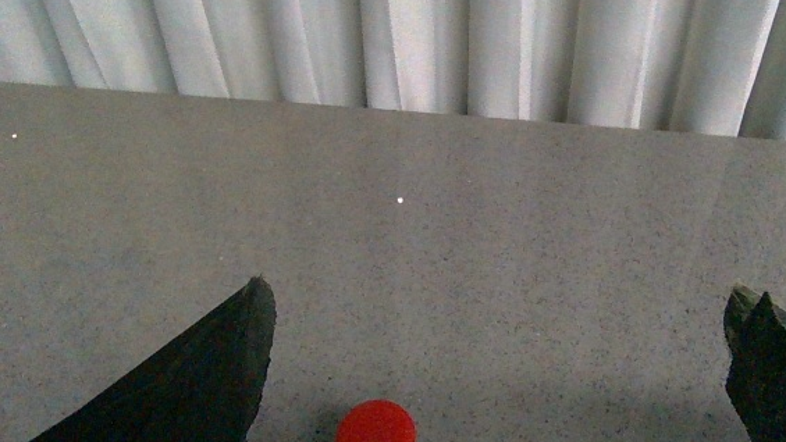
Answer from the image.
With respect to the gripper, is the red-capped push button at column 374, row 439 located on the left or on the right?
Left.
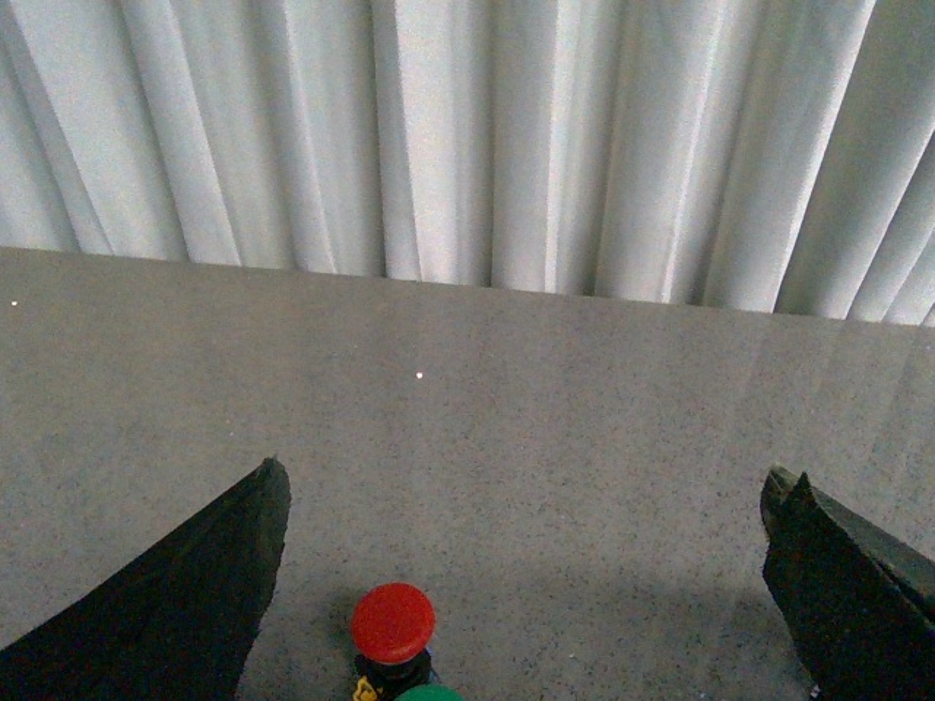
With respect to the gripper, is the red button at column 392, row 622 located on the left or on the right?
Left.
